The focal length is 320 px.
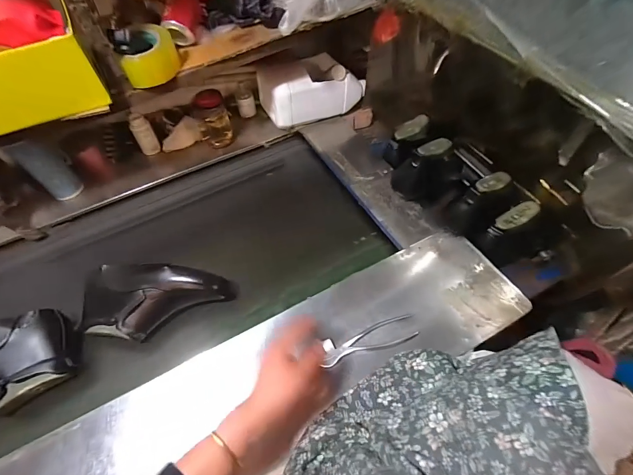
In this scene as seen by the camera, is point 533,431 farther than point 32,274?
No

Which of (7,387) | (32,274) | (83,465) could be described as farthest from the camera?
(32,274)

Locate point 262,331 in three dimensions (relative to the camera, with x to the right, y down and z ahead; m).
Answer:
(-0.099, 0.173, 0.587)

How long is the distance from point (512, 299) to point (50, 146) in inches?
41.85

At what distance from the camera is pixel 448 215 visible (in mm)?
719

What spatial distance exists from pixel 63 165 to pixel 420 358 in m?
0.923

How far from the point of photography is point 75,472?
475mm

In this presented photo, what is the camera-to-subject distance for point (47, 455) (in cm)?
49.1

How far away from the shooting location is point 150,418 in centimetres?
51.5

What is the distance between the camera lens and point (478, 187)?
64.0 centimetres

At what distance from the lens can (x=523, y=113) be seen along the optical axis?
2.301 feet

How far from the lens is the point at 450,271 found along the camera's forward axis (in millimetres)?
651

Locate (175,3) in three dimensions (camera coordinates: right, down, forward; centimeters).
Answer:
(-28.1, -46.8, 64.1)

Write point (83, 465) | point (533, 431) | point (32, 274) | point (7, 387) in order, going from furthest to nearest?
point (32, 274), point (7, 387), point (83, 465), point (533, 431)

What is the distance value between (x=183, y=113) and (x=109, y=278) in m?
0.526

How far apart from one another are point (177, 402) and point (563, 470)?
20.88 inches

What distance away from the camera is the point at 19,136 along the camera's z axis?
26.75 inches

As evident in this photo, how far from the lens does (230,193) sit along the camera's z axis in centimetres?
83.5

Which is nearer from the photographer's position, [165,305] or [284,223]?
[165,305]

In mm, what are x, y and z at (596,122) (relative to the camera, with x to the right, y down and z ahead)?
(431, -177, 494)

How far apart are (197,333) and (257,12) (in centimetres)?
69.0

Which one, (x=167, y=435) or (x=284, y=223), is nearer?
(x=167, y=435)

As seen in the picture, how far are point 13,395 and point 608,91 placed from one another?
1.044 m
